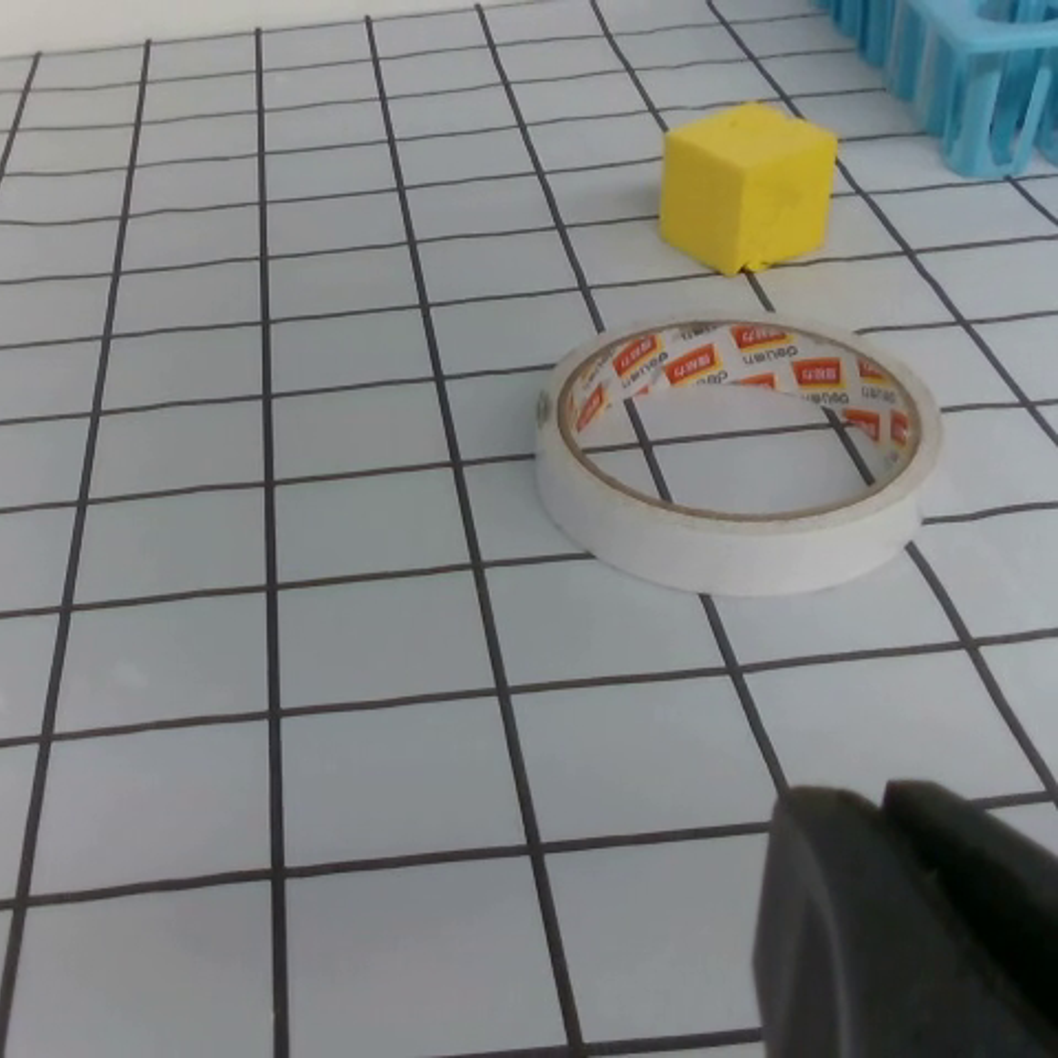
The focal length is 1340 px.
(1) need distance the tape roll at (x=673, y=545) to the yellow cube at (x=746, y=175)
Give it in metres. Tell me briefly.
Solution: It's about 0.143 meters.
(2) Ignore everything else; how wide is the tape roll? Give it in metres. Tell me briefly.
Solution: Around 0.090 meters across.
(3) To grasp the yellow cube, what opening width is needed? Give it in metres. Tell me briefly.
Solution: Best guess: 0.049 meters.
(4) How far from the camera would you say the yellow cube is? Give it in metres. Tell me briefly.
Solution: The depth is 0.387 meters.
